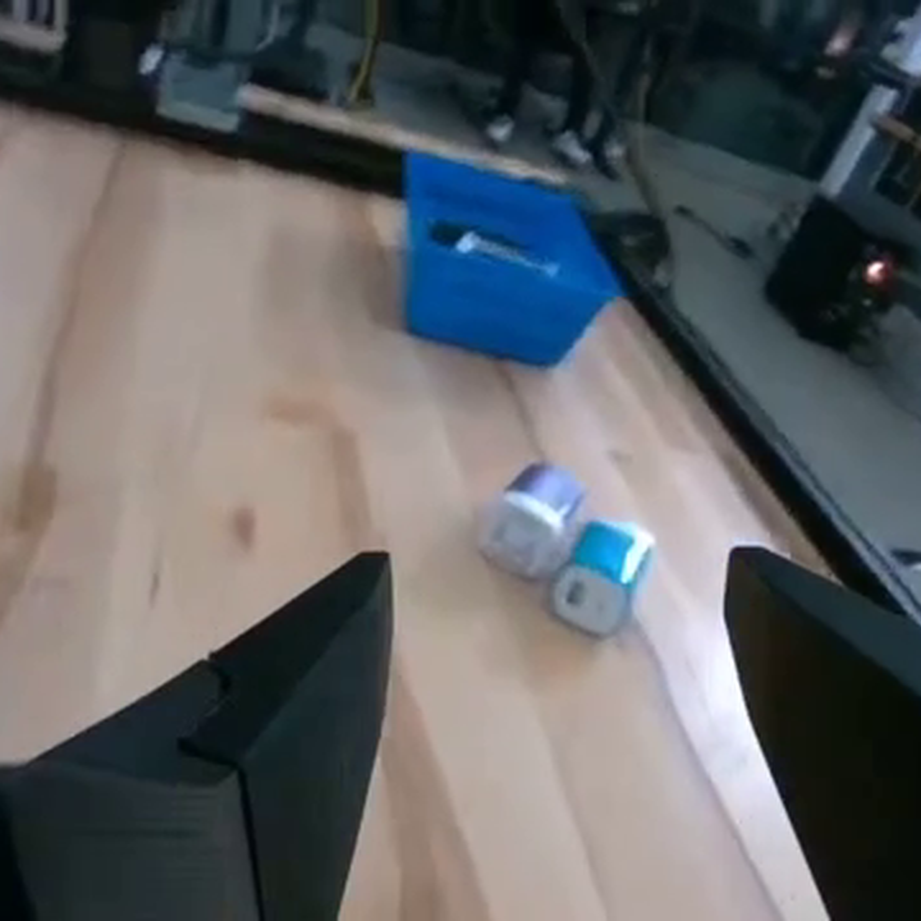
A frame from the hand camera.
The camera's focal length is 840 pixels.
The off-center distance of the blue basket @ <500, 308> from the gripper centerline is 1.1 centimeters left.
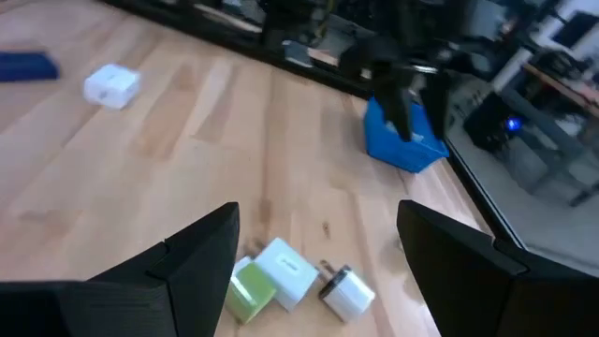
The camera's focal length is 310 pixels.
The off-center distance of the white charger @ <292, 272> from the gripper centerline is 1.5 centimeters left.
